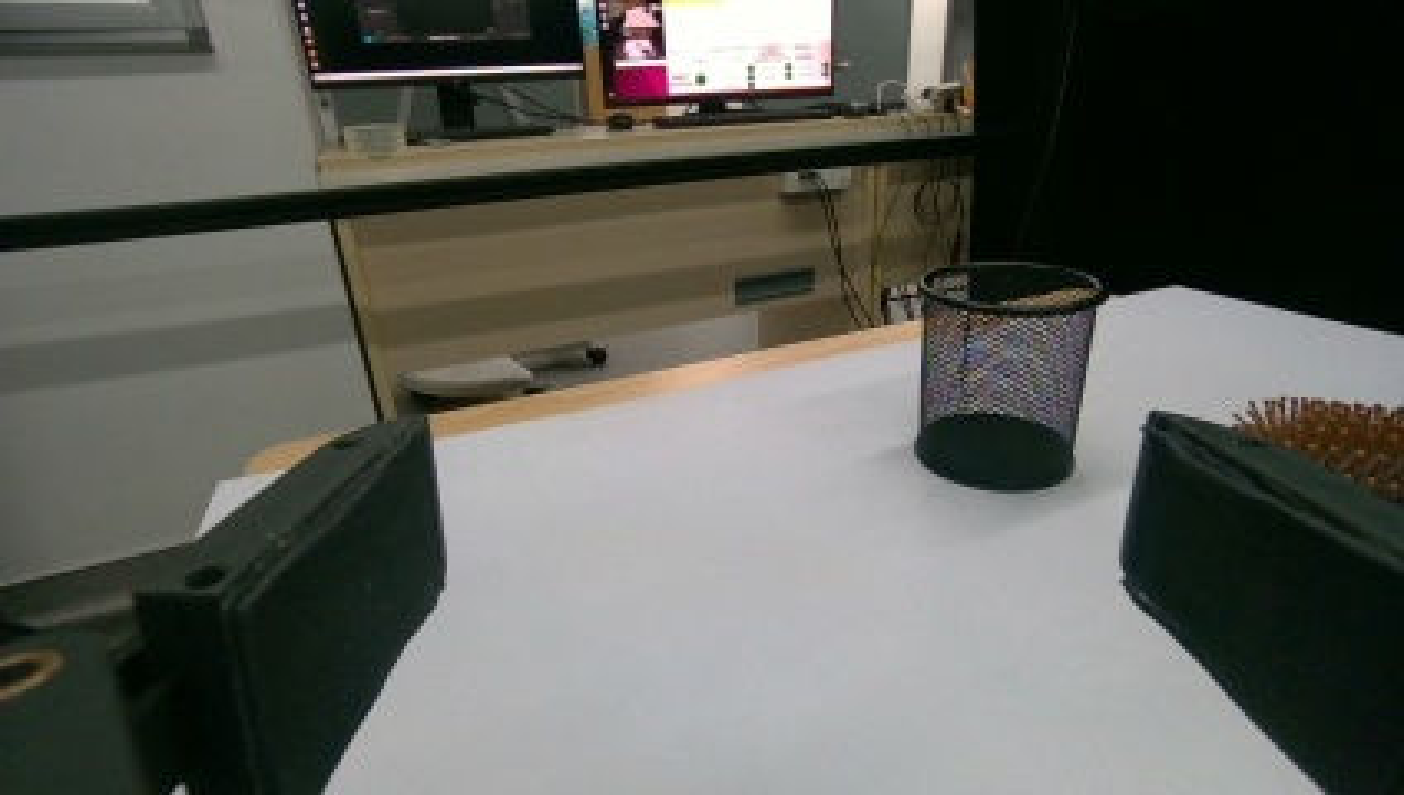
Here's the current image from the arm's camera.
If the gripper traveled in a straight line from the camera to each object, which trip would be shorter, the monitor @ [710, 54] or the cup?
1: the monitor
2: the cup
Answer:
2
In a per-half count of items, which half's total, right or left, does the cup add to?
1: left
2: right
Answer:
2
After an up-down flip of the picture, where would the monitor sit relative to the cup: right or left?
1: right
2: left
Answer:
2
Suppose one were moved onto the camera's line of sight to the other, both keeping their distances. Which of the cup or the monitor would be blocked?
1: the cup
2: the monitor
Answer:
2
